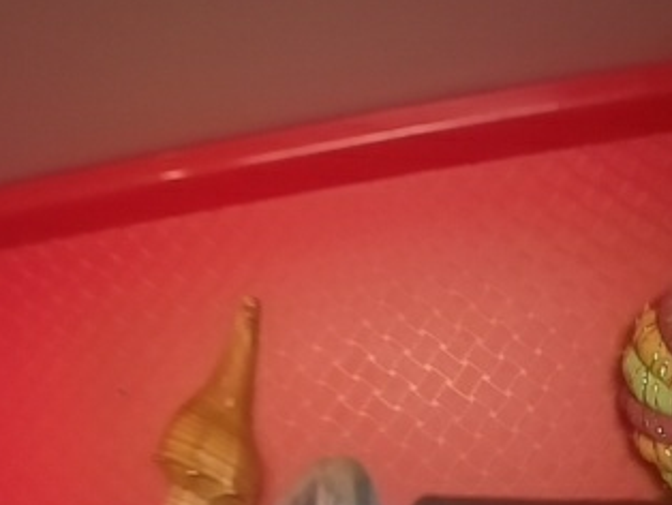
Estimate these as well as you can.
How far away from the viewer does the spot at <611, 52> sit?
22.5 centimetres, roughly.
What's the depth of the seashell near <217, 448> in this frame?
About 20.7 centimetres.
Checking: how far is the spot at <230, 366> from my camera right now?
That's 22.8 centimetres.
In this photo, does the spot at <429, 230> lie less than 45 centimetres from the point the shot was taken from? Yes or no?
yes
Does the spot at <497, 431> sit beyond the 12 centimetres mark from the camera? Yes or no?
yes
